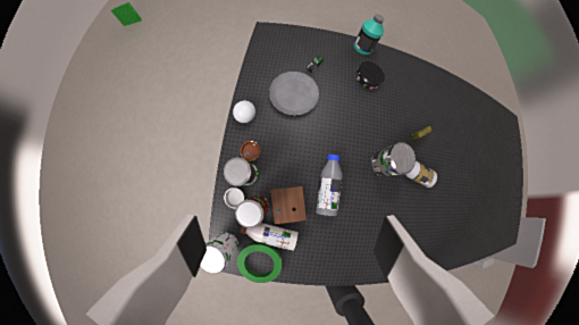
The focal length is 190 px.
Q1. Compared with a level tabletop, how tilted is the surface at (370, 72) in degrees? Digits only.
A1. 0

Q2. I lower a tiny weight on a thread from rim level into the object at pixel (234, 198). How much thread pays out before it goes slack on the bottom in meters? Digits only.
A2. 0.015

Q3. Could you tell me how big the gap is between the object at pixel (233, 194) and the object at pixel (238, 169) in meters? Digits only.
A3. 0.017

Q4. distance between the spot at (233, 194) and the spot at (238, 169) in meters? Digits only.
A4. 0.148

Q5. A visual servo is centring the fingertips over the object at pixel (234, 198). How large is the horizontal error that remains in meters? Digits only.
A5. 0.125

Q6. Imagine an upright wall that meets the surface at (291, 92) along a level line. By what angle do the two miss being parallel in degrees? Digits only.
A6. 90

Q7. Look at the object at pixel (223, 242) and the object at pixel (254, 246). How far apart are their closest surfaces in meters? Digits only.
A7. 0.010

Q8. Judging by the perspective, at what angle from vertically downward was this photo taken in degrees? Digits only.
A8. 6

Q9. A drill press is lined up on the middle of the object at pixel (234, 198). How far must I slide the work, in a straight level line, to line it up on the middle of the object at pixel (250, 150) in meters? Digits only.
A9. 0.124

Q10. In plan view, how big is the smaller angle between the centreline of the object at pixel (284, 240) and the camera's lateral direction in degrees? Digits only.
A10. 15

